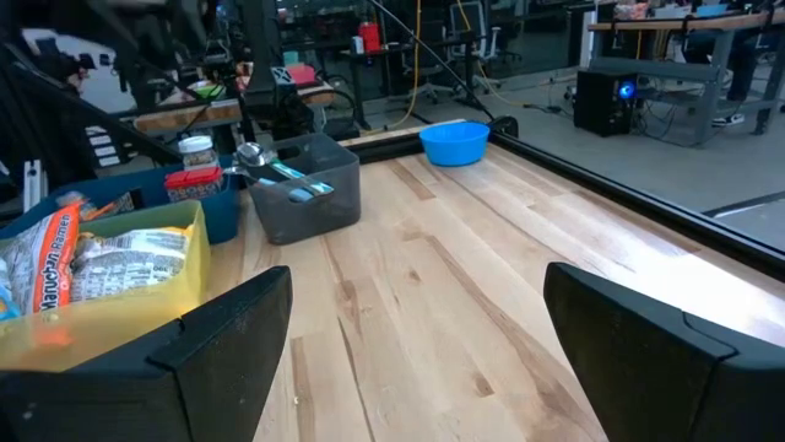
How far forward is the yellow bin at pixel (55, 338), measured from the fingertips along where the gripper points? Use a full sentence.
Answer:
Along the tool axis, the yellow bin sits beyond the tool tip by 15.6 cm.
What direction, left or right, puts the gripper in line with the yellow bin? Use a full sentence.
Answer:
Measured against the claw, the yellow bin lies left.
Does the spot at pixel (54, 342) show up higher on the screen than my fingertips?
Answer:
No.
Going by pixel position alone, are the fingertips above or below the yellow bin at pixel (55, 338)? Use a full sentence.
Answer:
In the shot, the fingertips are above the yellow bin at pixel (55, 338).
